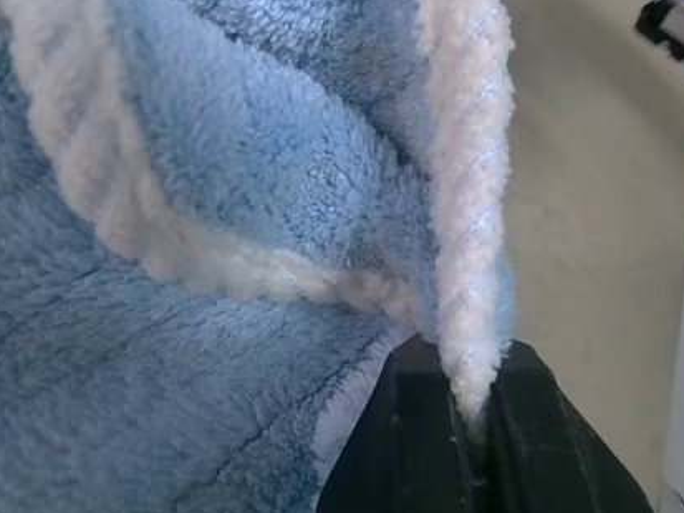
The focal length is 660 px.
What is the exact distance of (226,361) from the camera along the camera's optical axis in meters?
0.098

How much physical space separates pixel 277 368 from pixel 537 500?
1.96 inches

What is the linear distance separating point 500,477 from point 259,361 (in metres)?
0.046

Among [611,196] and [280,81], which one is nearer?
[280,81]

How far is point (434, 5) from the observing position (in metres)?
0.084

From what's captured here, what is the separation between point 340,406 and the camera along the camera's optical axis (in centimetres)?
9.9

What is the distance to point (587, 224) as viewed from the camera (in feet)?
0.977

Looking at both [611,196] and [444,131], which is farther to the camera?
[611,196]

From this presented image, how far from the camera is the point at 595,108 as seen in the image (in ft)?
1.172

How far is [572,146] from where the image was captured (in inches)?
12.76

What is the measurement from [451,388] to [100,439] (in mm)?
50

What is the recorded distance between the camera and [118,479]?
89 mm

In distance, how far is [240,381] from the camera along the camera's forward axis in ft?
0.318

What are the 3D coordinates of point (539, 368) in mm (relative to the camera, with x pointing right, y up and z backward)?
(23, -13, -75)

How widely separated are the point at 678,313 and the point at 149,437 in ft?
0.927

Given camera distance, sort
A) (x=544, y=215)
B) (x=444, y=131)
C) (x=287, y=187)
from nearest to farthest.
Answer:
1. (x=444, y=131)
2. (x=287, y=187)
3. (x=544, y=215)

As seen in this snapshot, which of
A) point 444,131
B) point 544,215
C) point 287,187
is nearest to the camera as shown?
point 444,131

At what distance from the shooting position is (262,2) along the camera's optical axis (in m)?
0.097

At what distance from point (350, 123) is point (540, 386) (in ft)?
0.179

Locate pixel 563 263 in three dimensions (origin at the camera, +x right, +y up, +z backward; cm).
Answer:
(9.5, -0.3, -27.4)

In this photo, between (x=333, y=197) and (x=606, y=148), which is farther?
(x=606, y=148)

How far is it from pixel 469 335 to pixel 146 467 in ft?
0.158

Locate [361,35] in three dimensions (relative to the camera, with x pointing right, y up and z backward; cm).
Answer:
(0.3, 3.2, -9.7)
